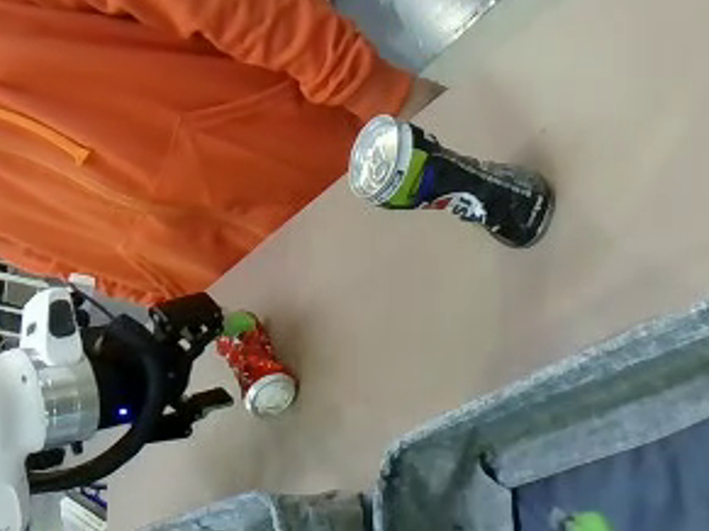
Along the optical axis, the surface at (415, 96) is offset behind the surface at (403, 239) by 29.5 centimetres.
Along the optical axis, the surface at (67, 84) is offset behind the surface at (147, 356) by 16.9 centimetres.
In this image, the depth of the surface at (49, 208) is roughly 98.7 centimetres.
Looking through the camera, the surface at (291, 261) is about 88.6 centimetres away.
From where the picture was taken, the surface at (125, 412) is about 70.5 centimetres away.
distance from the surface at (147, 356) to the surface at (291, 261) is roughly 22.3 centimetres
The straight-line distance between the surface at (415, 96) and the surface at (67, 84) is 40.1 centimetres.
